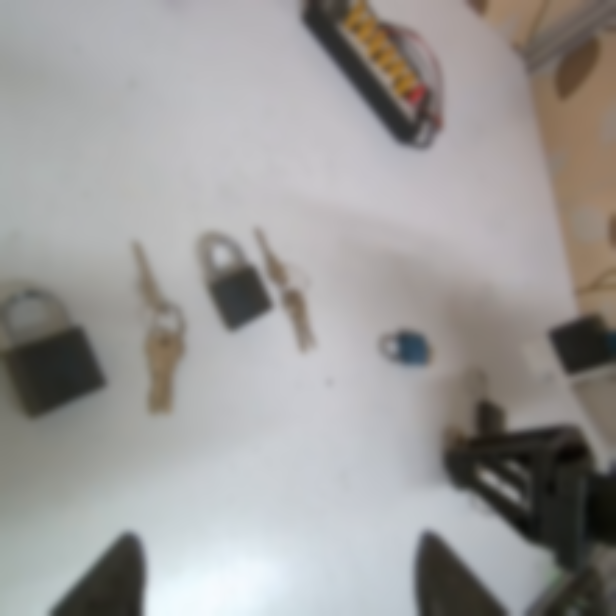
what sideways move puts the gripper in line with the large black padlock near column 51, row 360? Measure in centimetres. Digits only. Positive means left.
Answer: +9.6
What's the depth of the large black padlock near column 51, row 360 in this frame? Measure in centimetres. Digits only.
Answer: 16.1
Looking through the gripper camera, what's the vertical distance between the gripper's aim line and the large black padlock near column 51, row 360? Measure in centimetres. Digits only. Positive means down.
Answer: -0.8
